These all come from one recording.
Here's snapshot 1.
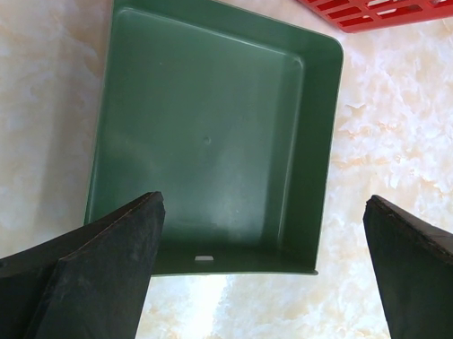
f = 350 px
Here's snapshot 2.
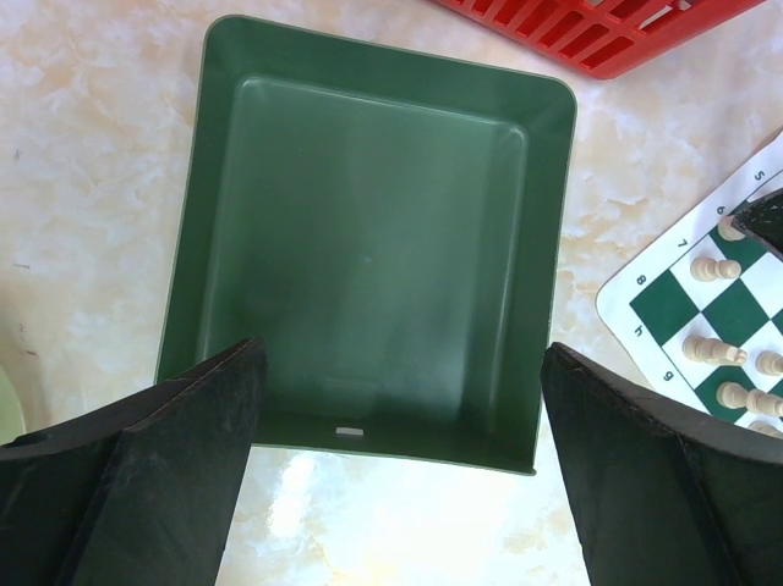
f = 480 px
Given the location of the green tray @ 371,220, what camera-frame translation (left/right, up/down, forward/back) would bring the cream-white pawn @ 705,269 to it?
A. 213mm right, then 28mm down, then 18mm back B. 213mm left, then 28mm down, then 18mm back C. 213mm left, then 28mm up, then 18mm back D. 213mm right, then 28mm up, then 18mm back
C
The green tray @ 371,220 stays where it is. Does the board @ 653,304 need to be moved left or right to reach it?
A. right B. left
B
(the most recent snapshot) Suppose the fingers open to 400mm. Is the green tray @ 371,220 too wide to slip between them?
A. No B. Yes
A
